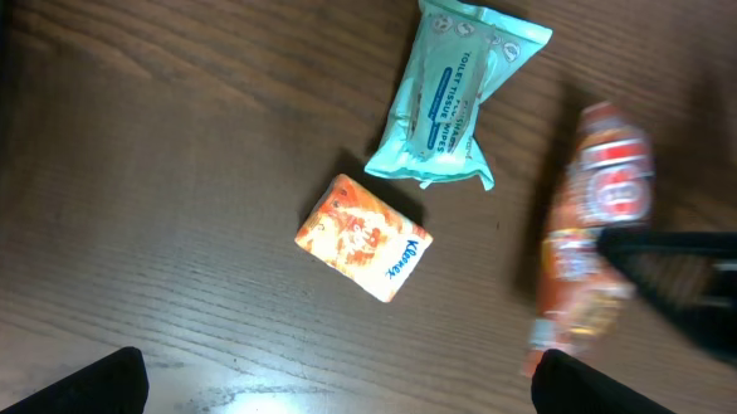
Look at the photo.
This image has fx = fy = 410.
The gripper, to aim squarely at the teal wipes pack, must move in the image up.
Relative to the jaws, the side-to-side position of the teal wipes pack is 8.3 centimeters to the right.
From the lens, the teal wipes pack is about 24.2 centimeters away.
